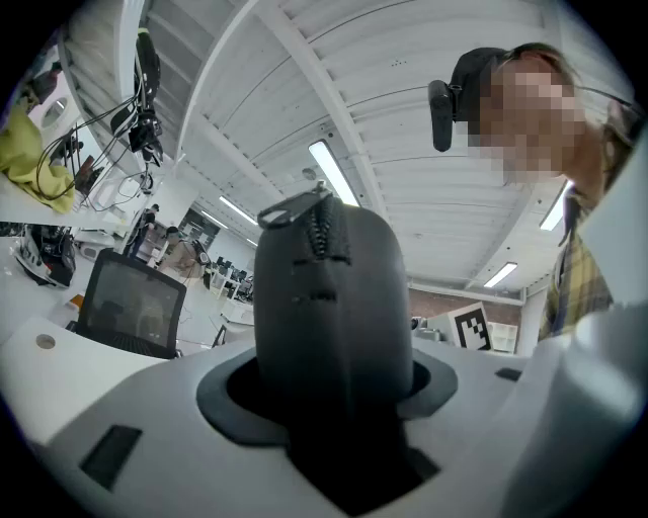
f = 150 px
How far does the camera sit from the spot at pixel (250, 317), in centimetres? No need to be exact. 320 cm
